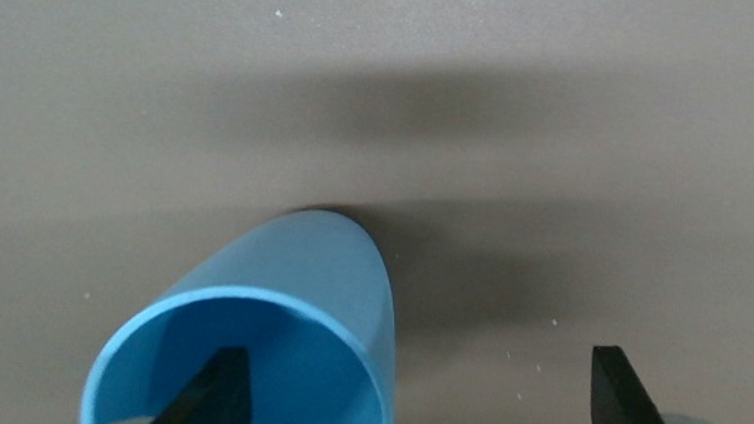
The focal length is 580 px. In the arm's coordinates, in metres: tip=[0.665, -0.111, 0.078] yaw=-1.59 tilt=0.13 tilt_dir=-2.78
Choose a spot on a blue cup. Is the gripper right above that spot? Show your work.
Blue cup: pixel (296, 291)
Going straight down, the gripper lands at: (425, 238)
Error right in the picture ≈ -0.032 m
Error up in the picture ≈ 0.027 m (measured in the arm's xy plane; from this camera angle, the point appears below the landing spot)
Picture right, in the arm's axes = (cos(yaw), sin(yaw)) = (cos(-1.59), sin(-1.59)) = (-0.019, -1.000)
Picture up, in the arm's axes = (-sin(yaw), cos(yaw)) = (1.000, -0.019)
Move = error right * picture right + error up * picture up = -0.032 * (-0.019, -1.000) + 0.027 * (1.000, -0.019) = (0.028, 0.031) m
New position = tip + move = (0.665, -0.111) + (0.028, 0.031) = (0.693, -0.080) m
Distance to move = sqrt(0.028^2 + 0.031^2) = 0.042 m
Lined up (within 0.02 m)? 0.042 >= 0.02, so no
